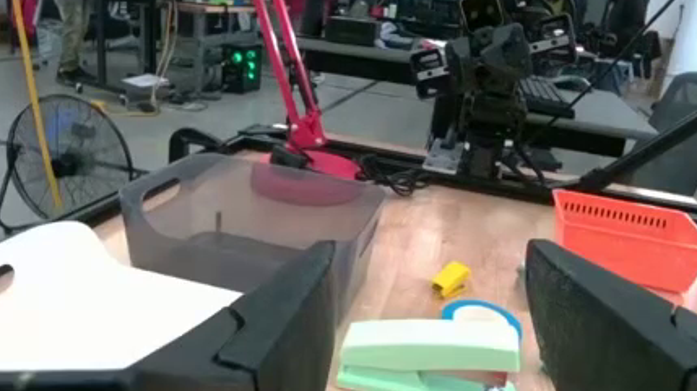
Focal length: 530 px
Quick one: depth of the point at (13, 255)?
1) 18 cm
2) 33 cm
3) 10 cm
4) 5 cm
Answer:
2
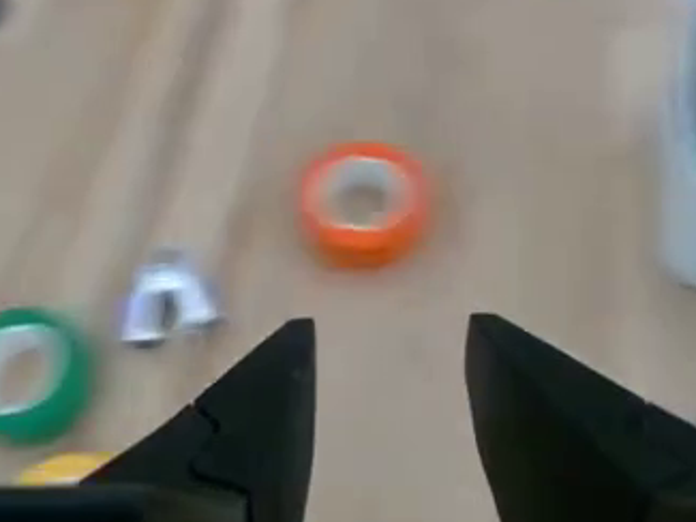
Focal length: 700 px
Quick one: depth of the point at (110, 137)?
1) 20 cm
2) 81 cm
3) 165 cm
4) 40 cm
Answer:
4
